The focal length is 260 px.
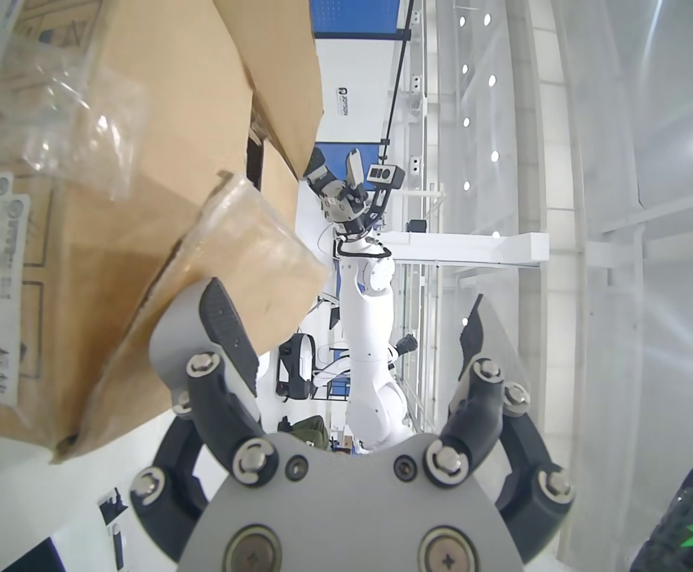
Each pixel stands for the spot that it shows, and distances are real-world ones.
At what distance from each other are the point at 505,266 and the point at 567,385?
3.257 meters

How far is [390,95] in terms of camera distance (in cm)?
252.0

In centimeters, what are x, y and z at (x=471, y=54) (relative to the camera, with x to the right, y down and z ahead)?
(347.5, -684.5, 719.8)

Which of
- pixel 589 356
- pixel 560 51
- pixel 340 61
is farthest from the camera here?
pixel 560 51

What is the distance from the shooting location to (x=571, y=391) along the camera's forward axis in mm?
5372

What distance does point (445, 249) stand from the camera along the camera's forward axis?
23.131ft

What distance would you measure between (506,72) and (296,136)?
9969 mm

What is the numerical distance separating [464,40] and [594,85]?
12.901 feet

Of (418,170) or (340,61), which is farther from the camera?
(418,170)

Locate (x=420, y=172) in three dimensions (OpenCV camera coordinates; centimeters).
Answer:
(201.3, -340.8, 768.1)

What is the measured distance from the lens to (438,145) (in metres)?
7.957

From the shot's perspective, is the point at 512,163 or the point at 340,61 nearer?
the point at 340,61

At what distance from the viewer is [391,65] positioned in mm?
2173

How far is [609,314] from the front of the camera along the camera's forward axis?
4.912 meters

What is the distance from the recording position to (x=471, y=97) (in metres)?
7.484

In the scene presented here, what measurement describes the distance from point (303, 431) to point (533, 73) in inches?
395.34

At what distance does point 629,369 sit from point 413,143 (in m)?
7.322

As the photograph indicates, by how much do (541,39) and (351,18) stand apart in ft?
27.204

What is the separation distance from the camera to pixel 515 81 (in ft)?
22.890

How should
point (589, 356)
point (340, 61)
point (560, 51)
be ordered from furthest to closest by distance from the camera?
1. point (560, 51)
2. point (589, 356)
3. point (340, 61)

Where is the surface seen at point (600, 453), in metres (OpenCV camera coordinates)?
(4.607, 3.129, 4.381)

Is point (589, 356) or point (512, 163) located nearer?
point (589, 356)

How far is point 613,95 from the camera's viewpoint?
4.986 meters
